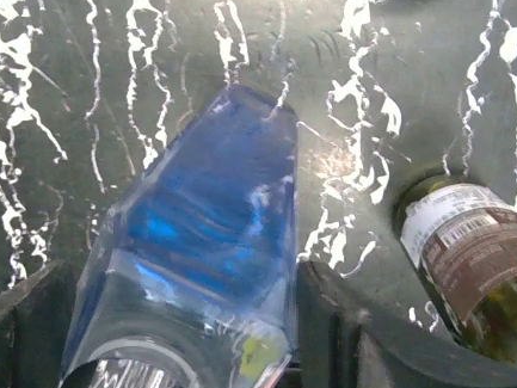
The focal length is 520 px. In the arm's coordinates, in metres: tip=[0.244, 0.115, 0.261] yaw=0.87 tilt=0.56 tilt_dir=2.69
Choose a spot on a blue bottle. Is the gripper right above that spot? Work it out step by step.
Blue bottle: pixel (183, 309)
Where the gripper would land: (187, 271)
Gap right in the picture: about 0.004 m
Gap up in the picture: about 0.003 m
Picture right, in the arm's axes = (cos(yaw), sin(yaw)) = (cos(0.87), sin(0.87)) = (0.645, 0.764)
Picture up, in the arm's axes = (-sin(yaw), cos(yaw)) = (-0.764, 0.645)
Move = gap right * picture right + gap up * picture up = 0.004 * (0.645, 0.764) + 0.003 * (-0.764, 0.645) = (0.000, 0.005) m
New position = tip + move = (0.244, 0.115) + (0.000, 0.005) = (0.244, 0.120) m
Distance to move = sqrt(0.000^2 + 0.005^2) = 0.005 m
Lined up (within 0.02 m)? 0.005 < 0.02, so yes
